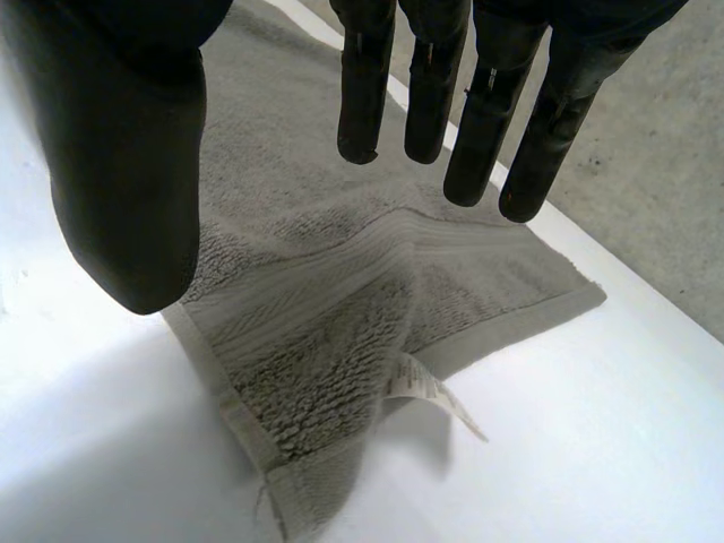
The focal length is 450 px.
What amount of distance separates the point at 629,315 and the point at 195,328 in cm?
45.3

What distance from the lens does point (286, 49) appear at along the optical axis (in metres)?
0.573

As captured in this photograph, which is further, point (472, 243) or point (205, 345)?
point (472, 243)

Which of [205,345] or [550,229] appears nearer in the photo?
[205,345]

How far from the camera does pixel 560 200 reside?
0.614m

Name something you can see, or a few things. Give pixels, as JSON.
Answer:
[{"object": "small label", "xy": [417, 382]}]

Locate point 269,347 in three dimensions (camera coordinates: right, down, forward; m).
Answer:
(-0.055, 0.050, 0.277)

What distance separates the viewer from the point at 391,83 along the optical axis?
685mm

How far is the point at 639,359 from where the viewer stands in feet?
1.430

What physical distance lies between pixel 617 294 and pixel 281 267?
15.78 inches

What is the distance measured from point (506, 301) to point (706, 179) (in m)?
0.322

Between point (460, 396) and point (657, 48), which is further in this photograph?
point (657, 48)

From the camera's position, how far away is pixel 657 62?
51.9 centimetres

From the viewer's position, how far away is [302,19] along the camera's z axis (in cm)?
69.2

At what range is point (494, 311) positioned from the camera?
1.291 ft

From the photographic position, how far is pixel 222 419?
241 mm

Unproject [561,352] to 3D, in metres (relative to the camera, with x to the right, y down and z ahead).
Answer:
(0.181, 0.075, 0.395)

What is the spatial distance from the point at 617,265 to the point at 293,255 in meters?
0.446
